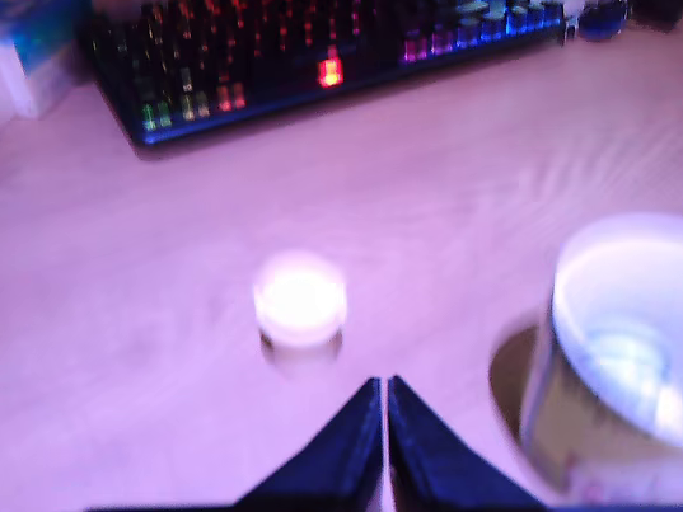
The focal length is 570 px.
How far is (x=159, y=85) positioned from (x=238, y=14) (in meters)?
0.10

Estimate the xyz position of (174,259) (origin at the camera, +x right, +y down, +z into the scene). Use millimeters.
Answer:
(-87, 2, 305)

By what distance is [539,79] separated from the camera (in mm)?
447

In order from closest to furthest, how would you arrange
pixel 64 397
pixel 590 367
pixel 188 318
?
pixel 590 367 → pixel 64 397 → pixel 188 318

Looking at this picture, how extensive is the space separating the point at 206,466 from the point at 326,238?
5.47 inches

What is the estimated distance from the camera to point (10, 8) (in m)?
0.39

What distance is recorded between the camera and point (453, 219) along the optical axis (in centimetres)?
32.9

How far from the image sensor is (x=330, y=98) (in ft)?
1.31

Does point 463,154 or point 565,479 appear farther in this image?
point 463,154

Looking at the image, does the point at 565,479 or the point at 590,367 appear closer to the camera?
the point at 590,367

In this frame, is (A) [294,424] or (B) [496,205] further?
(B) [496,205]

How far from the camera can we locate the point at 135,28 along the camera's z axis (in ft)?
1.32

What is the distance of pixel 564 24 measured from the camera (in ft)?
1.56

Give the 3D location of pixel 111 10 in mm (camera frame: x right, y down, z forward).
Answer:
(-169, -181, 434)

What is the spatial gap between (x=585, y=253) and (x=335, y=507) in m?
0.15

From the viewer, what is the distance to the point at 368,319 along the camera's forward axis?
276mm

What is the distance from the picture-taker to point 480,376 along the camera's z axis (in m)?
0.25

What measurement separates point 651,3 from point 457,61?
219 mm

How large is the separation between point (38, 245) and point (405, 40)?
27.6cm

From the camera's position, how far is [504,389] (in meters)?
0.25

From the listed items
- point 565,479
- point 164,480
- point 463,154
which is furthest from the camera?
point 463,154

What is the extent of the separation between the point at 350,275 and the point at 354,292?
1.3 centimetres

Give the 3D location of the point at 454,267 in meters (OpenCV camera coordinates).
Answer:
(0.060, 0.006, 0.302)
